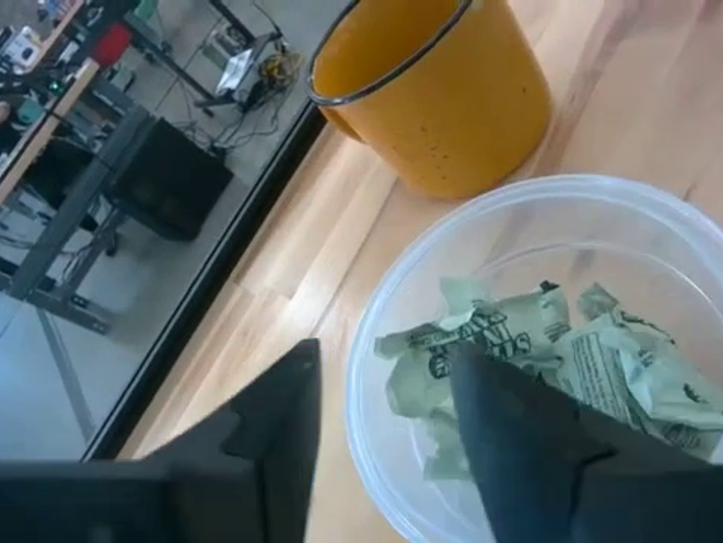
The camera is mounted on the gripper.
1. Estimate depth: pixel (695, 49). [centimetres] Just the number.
23.8
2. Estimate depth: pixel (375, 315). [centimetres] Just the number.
16.1
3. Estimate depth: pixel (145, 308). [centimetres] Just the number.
259.0
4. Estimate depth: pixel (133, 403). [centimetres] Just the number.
38.6
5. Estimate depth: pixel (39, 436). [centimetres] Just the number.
261.1
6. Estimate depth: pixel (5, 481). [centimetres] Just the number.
3.4
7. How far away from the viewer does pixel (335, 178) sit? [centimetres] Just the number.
38.4
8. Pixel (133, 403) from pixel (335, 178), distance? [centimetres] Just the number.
24.3
